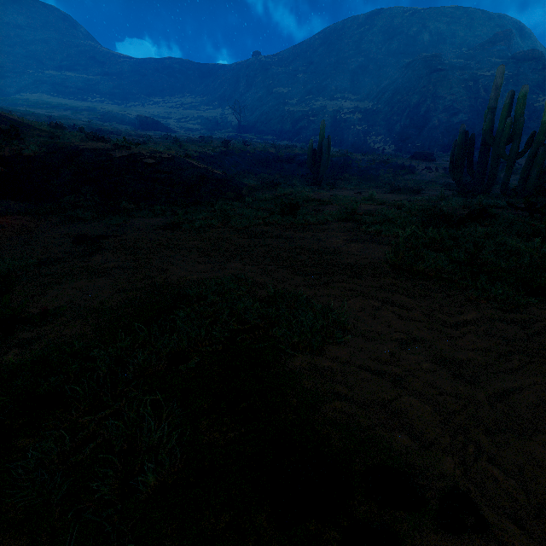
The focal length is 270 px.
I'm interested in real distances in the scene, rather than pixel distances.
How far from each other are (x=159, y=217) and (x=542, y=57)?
67.2 metres

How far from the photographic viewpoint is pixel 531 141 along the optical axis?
1059 centimetres

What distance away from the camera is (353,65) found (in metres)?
65.7

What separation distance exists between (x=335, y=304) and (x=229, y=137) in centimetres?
5169

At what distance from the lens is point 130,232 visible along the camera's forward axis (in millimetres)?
6121

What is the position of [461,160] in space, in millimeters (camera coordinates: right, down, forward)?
(9507, -5670, 13797)

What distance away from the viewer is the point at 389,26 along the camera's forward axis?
67.5m

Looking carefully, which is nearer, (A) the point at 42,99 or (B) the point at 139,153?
(B) the point at 139,153

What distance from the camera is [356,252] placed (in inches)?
166

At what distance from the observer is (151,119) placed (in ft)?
156

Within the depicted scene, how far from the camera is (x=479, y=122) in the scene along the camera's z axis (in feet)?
123

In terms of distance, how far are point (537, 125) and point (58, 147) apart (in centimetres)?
4833

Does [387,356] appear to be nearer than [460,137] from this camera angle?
Yes

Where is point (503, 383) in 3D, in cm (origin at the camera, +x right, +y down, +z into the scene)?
(132, 63, 157)

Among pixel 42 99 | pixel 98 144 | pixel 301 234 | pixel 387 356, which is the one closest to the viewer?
pixel 387 356

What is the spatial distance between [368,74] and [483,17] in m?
28.4

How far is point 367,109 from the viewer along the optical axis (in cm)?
4997

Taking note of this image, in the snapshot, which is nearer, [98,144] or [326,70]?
[98,144]

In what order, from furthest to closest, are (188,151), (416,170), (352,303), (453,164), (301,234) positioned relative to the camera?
(416,170) → (188,151) → (453,164) → (301,234) → (352,303)

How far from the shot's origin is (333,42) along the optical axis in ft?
243

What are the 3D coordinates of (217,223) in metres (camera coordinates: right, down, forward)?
(-1.37, -1.22, 6.68)

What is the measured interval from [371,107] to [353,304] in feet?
196

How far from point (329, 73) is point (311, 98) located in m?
13.4
